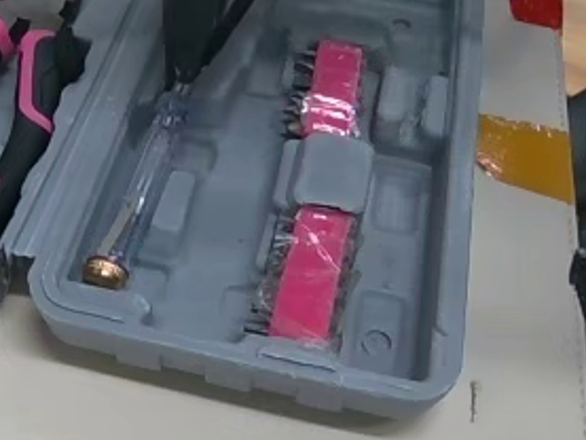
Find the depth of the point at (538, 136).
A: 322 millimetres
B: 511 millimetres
A
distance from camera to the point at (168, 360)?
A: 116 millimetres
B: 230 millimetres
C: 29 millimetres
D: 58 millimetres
B
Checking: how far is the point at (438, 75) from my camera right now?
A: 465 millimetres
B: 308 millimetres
B
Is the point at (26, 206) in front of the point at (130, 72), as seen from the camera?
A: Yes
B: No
A
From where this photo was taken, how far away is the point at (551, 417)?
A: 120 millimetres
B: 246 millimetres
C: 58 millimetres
B
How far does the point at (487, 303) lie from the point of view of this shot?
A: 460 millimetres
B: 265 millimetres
B
